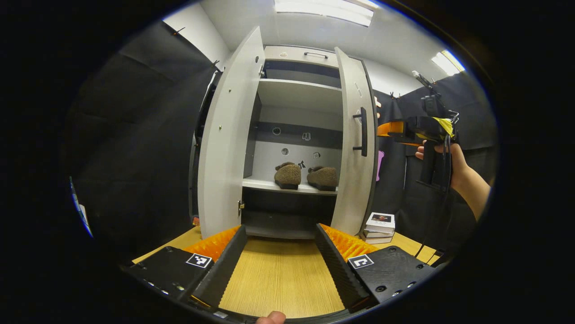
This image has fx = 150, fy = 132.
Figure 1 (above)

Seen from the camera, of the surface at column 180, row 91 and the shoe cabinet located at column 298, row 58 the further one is the surface at column 180, row 91.
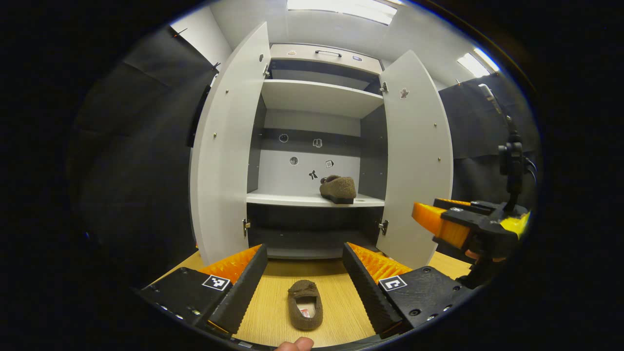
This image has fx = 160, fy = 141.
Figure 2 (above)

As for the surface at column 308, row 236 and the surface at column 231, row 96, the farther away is the surface at column 308, row 236.
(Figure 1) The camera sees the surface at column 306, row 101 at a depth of sixty-four centimetres.
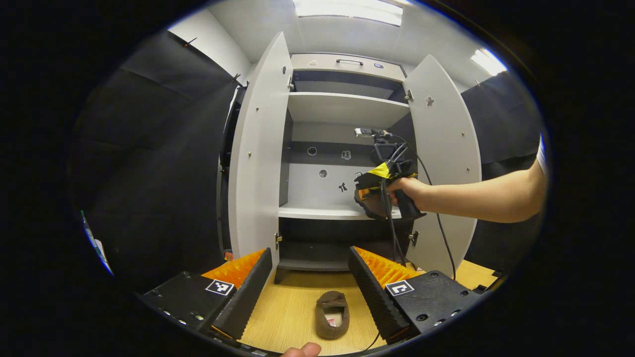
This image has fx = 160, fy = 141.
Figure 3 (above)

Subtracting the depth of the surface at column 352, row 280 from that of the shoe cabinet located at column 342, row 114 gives twelve centimetres.
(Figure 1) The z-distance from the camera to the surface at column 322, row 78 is sixty-three centimetres.
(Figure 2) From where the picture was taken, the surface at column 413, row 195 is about thirty-six centimetres away.
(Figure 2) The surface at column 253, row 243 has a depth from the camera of forty-nine centimetres.
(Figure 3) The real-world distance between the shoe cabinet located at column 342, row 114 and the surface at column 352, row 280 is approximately eighty-two centimetres.
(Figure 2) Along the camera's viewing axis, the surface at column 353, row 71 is fifty-three centimetres out.
